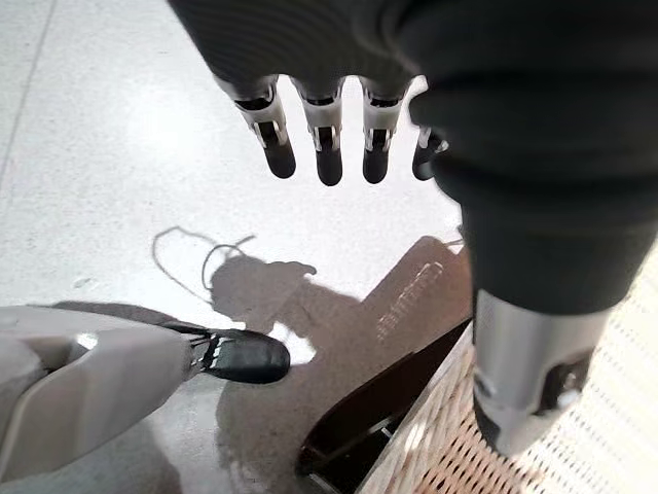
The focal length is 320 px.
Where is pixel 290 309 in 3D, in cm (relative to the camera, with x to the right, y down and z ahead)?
(-7.2, 6.8, 50.5)

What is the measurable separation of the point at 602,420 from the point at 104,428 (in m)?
0.363

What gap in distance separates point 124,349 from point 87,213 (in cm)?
30.1

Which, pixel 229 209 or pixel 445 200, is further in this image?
pixel 445 200

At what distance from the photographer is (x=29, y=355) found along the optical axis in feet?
0.602

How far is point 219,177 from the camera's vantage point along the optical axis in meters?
0.500

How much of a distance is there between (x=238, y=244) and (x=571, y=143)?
0.486 meters

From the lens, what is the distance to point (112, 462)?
41.5 centimetres

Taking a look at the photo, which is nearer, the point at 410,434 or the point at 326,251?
the point at 410,434

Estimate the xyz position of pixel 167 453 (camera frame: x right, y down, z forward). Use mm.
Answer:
(-227, 251, 435)

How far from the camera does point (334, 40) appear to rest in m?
0.068

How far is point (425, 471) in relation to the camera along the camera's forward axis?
0.198 metres

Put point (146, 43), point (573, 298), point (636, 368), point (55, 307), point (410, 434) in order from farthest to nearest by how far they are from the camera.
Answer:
1. point (146, 43)
2. point (55, 307)
3. point (636, 368)
4. point (410, 434)
5. point (573, 298)

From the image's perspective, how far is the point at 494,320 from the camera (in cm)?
7.0

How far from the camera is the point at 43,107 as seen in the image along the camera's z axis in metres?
0.439

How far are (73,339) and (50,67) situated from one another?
465 mm

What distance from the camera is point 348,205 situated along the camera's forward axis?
1.806 feet

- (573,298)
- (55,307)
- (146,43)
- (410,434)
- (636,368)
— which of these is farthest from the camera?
(146,43)

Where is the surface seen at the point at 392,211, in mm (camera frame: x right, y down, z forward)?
(100, -97, 572)

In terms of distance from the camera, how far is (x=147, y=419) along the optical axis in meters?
0.434

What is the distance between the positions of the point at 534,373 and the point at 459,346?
0.151 m

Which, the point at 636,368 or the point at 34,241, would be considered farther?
the point at 34,241

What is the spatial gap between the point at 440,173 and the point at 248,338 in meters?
0.448
